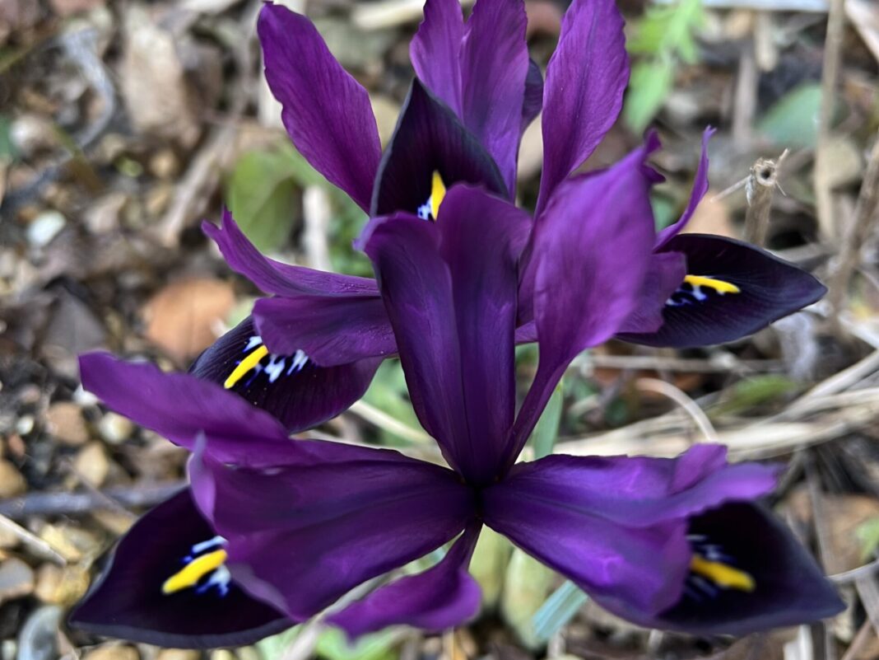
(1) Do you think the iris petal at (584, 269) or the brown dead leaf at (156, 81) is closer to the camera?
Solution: the iris petal
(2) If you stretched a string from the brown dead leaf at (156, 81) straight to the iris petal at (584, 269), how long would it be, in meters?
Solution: ~0.122 m
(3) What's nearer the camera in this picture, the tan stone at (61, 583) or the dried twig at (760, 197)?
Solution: the dried twig
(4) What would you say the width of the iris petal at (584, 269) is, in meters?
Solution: ~0.010 m
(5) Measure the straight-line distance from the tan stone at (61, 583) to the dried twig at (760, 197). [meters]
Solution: ~0.099 m
